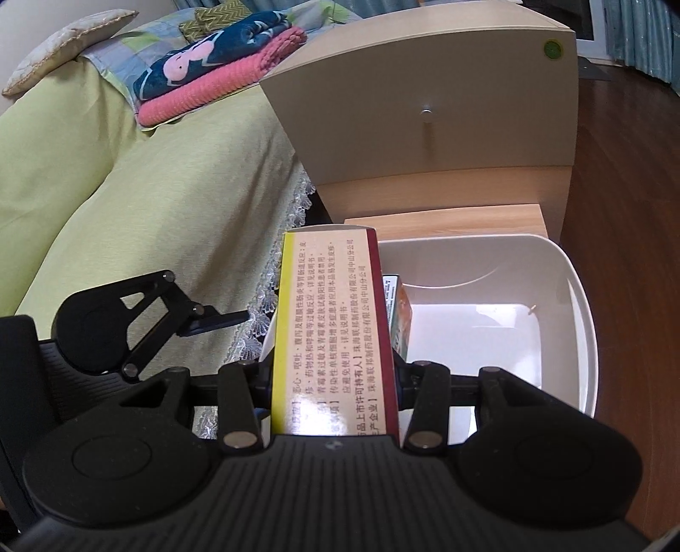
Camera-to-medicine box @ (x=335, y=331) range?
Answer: About 9.6 centimeters
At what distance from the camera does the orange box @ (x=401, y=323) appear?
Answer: About 31.6 centimeters
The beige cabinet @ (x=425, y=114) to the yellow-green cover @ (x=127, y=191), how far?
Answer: About 50.4 centimeters
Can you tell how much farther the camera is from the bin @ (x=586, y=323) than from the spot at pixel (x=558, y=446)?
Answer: About 14.5 centimeters
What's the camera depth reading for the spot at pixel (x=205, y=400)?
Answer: About 8.2 centimeters
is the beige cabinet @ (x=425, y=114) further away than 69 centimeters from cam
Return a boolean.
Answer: False
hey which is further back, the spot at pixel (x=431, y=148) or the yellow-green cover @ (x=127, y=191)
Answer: The yellow-green cover @ (x=127, y=191)
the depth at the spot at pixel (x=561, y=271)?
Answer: About 23.3 centimeters
